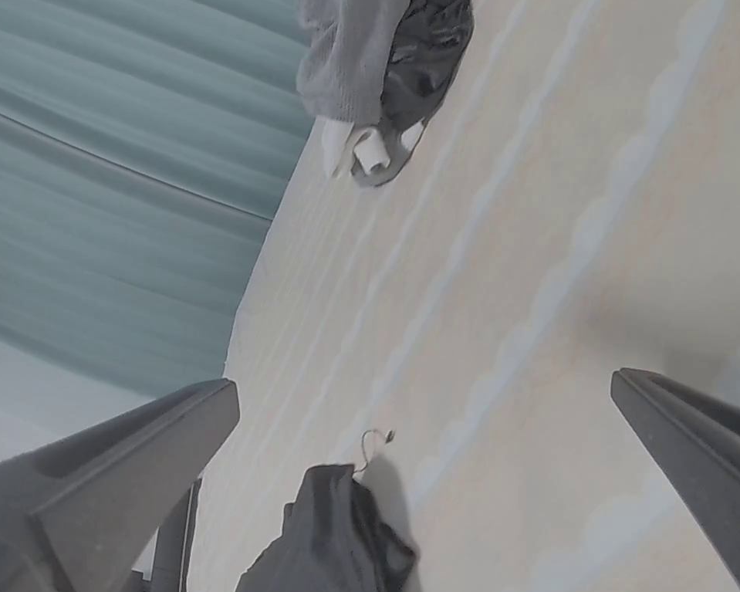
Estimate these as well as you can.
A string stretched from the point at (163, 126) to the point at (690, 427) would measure six feet.
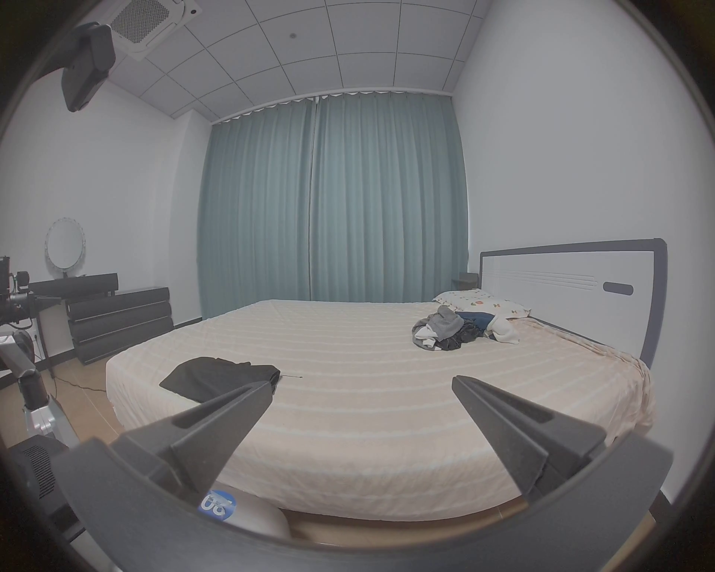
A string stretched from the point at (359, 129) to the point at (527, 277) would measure seven feet.
